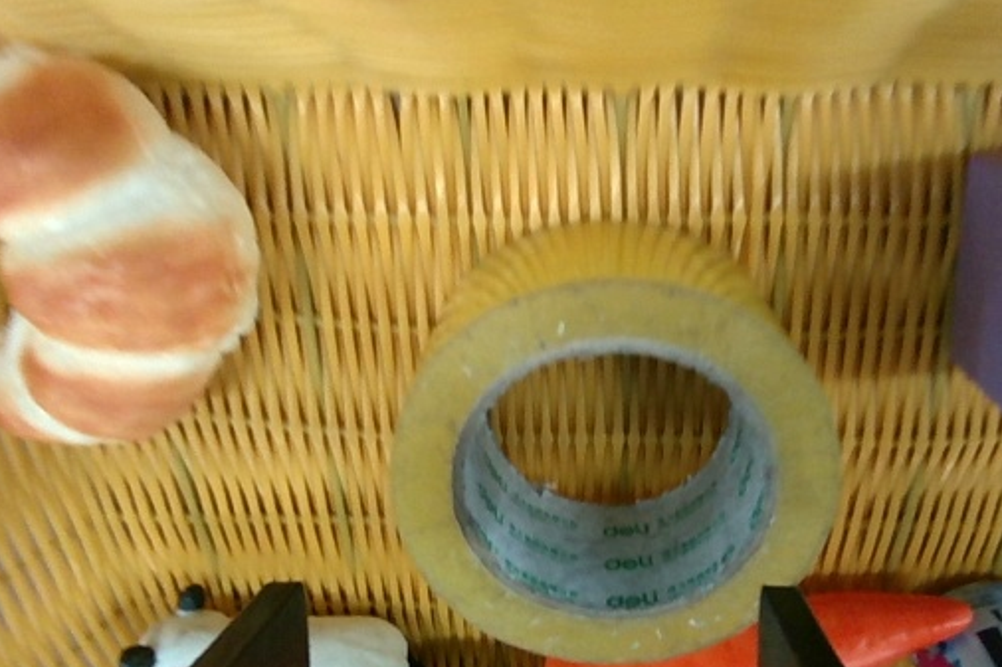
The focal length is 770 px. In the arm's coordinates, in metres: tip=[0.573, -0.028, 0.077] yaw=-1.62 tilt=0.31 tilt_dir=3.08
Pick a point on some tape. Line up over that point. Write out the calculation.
Tape: at (567, 578)
Where the gripper would land: (546, 440)
Gap right in the image ≈ 0.006 m
Gap up in the image ≈ -0.024 m
Image right, in the arm's axes = (cos(yaw), sin(yaw)) = (cos(-1.62), sin(-1.62)) = (-0.049, -0.999)
Image up, in the arm's axes = (-sin(yaw), cos(yaw)) = (0.999, -0.049)
Move = gap right × image right + gap up × image up = 0.006 × (-0.049, -0.999) + (-0.024) × (0.999, -0.049) = (-0.024, -0.005) m
Goal = tip + move = (0.573, -0.028) + (-0.024, -0.005) = (0.549, -0.033) m
Distance to move = √((-0.024)² + (-0.005)²) = 0.025 m
Lined up before moving (within 0.02 m)? 0.025 ≥ 0.02, so no
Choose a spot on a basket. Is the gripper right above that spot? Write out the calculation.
Basket: at (775, 105)
Where the gripper would land: (546, 440)
Gap right in the image ≈ 0.063 m
Gap up in the image ≈ 0.099 m
Image right, in the arm's axes = (cos(yaw), sin(yaw)) = (cos(-1.62), sin(-1.62)) = (-0.049, -0.999)
Image up, in the arm's axes = (-sin(yaw), cos(yaw)) = (0.999, -0.049)
Move = gap right × image right + gap up × image up = 0.063 × (-0.049, -0.999) + 0.099 × (0.999, -0.049) = (0.096, -0.068) m
Goal = tip + move = (0.573, -0.028) + (0.096, -0.068) = (0.669, -0.096) m
Distance to move = √(0.096² + (-0.068)²) = 0.118 m
Lined up (within 0.02 m)? 0.118 ≥ 0.02, so no
